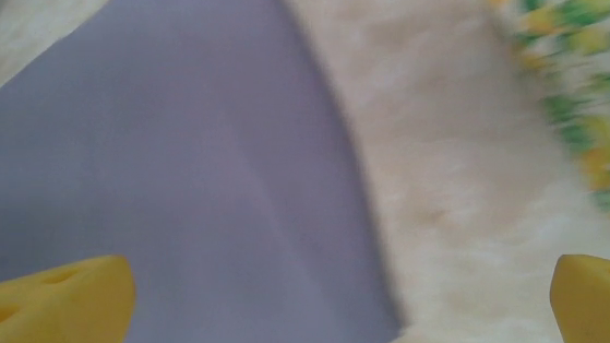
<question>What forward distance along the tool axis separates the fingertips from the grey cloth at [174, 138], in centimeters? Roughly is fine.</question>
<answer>23cm</answer>
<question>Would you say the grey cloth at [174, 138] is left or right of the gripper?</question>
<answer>left</answer>
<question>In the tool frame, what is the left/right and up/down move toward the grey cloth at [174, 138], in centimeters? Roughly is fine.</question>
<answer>13cm to the left / 9cm down</answer>
